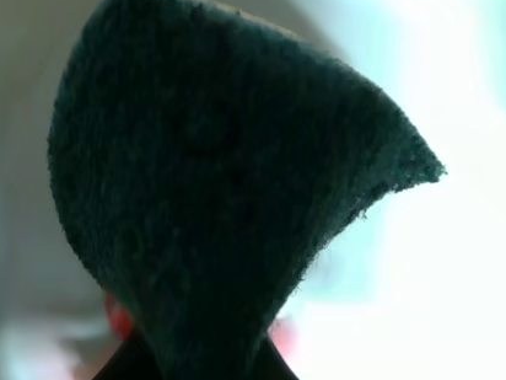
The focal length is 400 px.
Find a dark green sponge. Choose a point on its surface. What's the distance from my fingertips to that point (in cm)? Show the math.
Where the fingertips would meet: pixel (193, 310), depth ≈ 9.5 cm
Dark green sponge: pixel (231, 144), depth ≈ 6.1 cm
Forward = object depth − fingertip depth = 6.1 − 9.5 = -3.4 cm
Right of the fingertips ≈ 0.6 cm
Down from the fingertips ≈ -3.7 cm
Straight-line distance = √(forward² + right² + down²) = √((-3.4)² + 0.6² + (-3.7)²) = 5.1 cm
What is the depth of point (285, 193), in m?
0.062
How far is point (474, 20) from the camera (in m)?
0.100
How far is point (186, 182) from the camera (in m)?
0.063
